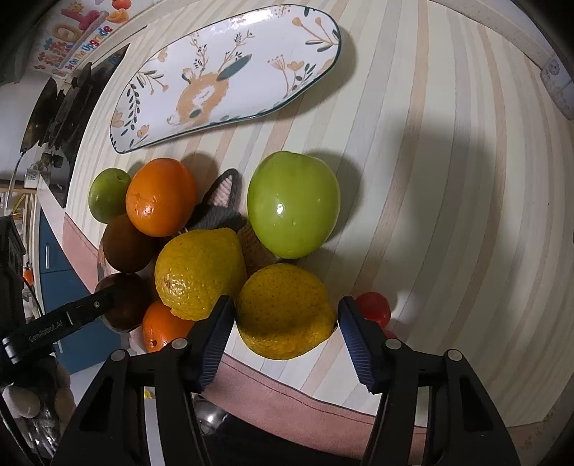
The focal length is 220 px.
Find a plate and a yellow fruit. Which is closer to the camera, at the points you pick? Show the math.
Plate: pixel (242, 67), depth ≈ 15.4 cm
Yellow fruit: pixel (286, 314), depth ≈ 10.4 cm
Comparison: 10.4 < 15.4
Closer to the camera: yellow fruit
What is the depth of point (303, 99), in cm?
14.8
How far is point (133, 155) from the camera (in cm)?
20.6
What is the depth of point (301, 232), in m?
0.106
